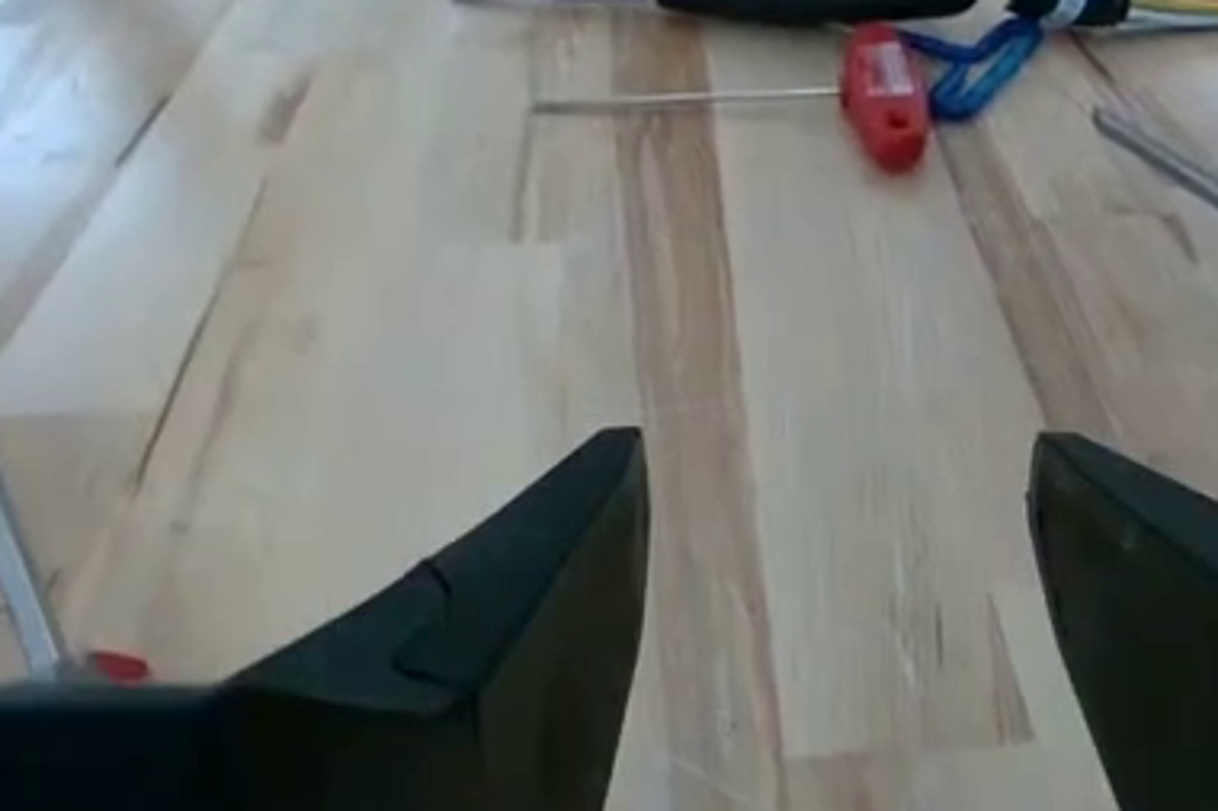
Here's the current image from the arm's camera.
When adding a border on one side to centre the red handle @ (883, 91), which side is left without a border, left or right?
Answer: left
Pushed sideways the short way to the frame's border, which border does the red handle hit, left or right?
Answer: right
